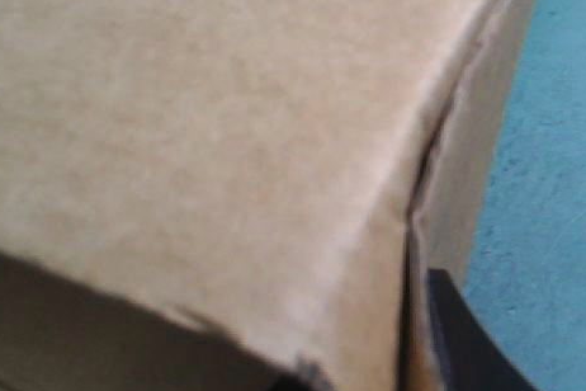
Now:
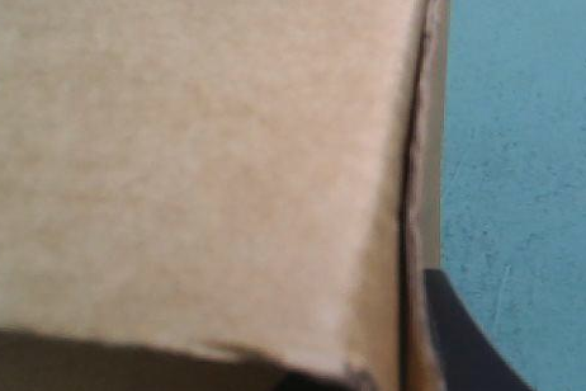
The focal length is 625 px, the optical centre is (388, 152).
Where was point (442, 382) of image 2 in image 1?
on the gripper
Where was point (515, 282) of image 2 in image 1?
out of view
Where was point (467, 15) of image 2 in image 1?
out of view
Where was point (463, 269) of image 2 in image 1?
out of view
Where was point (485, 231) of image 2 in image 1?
out of view
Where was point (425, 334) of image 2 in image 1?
on the gripper
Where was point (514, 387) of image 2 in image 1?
on the gripper
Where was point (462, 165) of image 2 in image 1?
out of view
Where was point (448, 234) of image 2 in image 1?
out of view
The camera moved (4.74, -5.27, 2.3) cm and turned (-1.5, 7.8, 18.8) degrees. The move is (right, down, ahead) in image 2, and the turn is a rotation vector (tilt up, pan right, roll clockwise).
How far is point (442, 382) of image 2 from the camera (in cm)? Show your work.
Same point in image 1: it moves with the camera, so can't triangulate
Estimated depth ≈ 8.1 cm
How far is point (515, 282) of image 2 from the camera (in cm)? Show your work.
Same point in image 1: out of view, so can't triangulate
Estimated depth ≈ 28.1 cm
